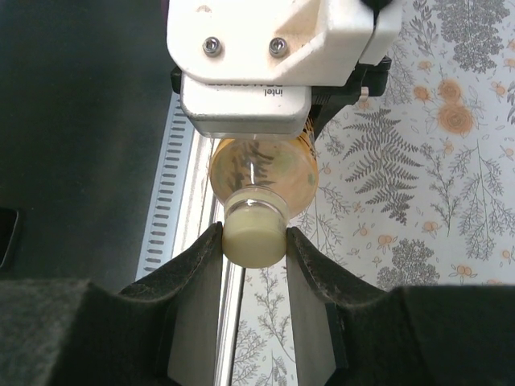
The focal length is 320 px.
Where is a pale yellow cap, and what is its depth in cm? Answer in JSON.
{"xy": [254, 228], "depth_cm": 13.8}
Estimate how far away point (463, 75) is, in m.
0.435
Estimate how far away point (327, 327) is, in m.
0.062
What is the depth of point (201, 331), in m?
0.092
